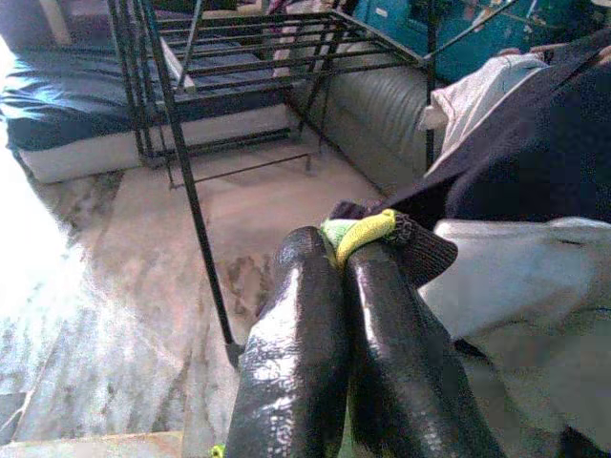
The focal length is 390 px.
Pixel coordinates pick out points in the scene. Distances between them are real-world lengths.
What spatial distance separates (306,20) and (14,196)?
3.215ft

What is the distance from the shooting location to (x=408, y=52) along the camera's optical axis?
2.731 feet

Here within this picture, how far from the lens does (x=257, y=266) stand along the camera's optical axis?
40.54 inches

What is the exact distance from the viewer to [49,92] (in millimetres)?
1143

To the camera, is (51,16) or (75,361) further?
(51,16)

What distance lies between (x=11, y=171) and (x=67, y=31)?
56.0 cm

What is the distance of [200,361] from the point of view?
82.6cm

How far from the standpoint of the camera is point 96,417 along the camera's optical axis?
72.6 centimetres

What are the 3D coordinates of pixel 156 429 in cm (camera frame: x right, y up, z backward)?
(-28.8, -38.2, -72.0)

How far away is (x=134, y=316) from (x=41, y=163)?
0.582 m

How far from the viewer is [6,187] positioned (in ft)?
3.744

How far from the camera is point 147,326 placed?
870mm

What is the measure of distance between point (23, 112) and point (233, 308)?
793mm

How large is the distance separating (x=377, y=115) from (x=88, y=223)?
33.84 inches

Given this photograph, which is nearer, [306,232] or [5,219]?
[306,232]

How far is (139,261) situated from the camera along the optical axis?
998 millimetres

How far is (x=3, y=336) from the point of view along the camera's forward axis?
0.820 metres

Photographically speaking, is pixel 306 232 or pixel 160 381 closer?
pixel 306 232

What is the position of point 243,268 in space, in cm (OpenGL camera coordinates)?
(-17.3, -11.2, -102.0)

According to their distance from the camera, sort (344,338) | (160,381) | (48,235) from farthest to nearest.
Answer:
1. (48,235)
2. (160,381)
3. (344,338)

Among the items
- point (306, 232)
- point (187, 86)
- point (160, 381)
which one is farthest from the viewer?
point (160, 381)

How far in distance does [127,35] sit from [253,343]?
0.949 metres

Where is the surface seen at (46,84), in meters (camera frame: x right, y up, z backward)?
(-0.803, 0.431, -1.176)
